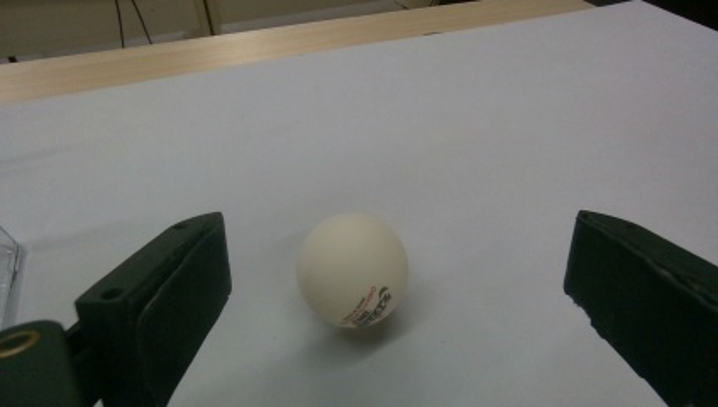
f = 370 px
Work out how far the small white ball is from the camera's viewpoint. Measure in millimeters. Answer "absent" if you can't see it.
~117mm.
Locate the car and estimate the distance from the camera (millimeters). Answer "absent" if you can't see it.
absent
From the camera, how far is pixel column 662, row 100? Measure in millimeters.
~265mm.
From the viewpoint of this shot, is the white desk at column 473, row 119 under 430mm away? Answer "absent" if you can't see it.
Yes.
